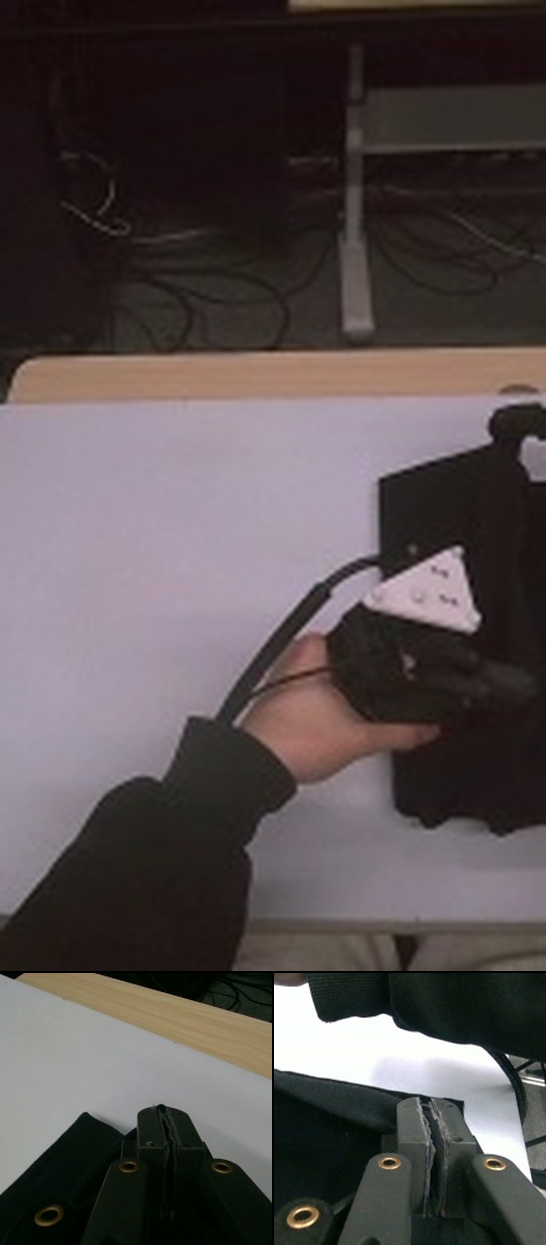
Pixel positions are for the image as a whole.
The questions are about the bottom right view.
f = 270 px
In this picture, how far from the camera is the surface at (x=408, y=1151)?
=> 8.2 cm
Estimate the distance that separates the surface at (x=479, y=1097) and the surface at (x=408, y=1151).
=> 21.2 cm
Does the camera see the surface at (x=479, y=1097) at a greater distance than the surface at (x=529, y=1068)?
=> no
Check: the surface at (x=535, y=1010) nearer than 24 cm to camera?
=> yes
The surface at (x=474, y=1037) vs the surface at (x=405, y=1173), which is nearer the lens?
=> the surface at (x=405, y=1173)
